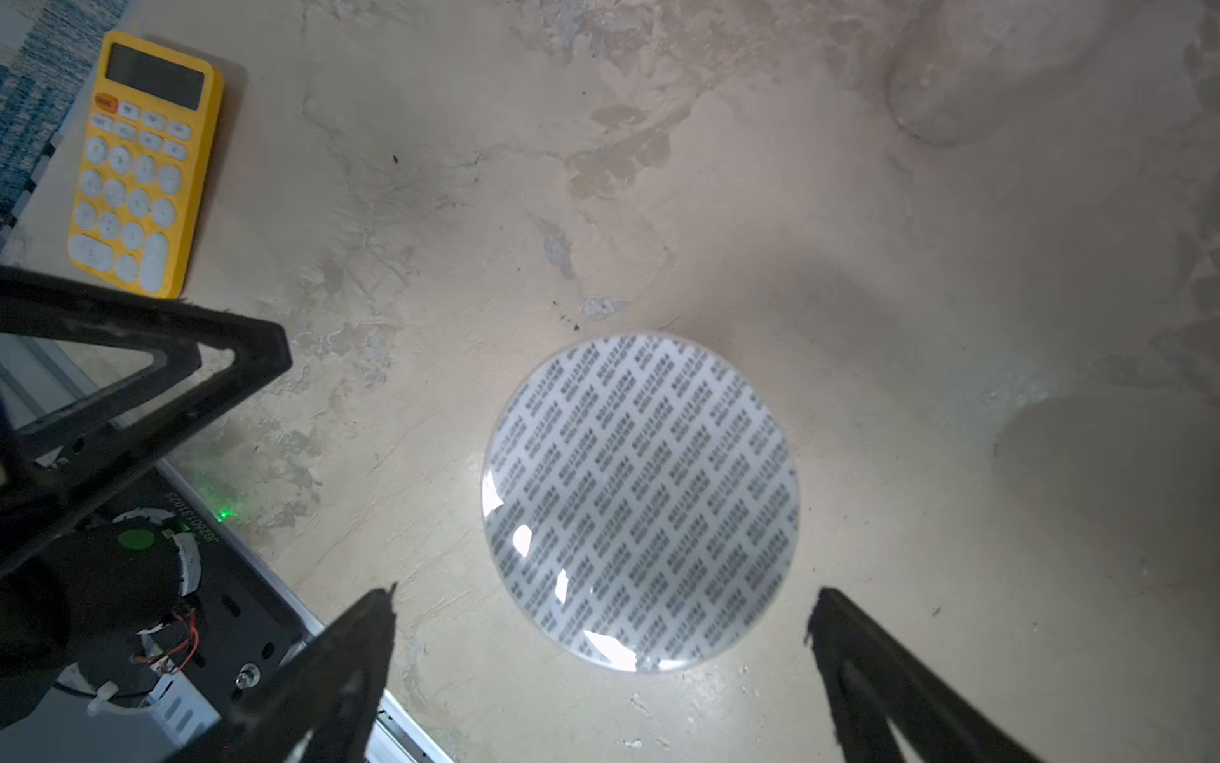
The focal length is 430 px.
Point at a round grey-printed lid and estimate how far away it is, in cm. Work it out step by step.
Location: (640, 501)
Edge pixels: (491, 556), (788, 451)
Size in the image = sqrt((788 - 491)^2 + (556 - 451)^2) = 315 px
Real size: about 8.4 cm
Depth = focal length * real size / size in the image = 430 * 8.4 / 315 = 11.5 cm
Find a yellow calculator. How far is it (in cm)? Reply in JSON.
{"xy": [142, 165], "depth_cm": 26.4}
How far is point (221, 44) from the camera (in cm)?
27.2
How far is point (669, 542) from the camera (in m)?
0.112
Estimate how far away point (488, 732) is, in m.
0.246
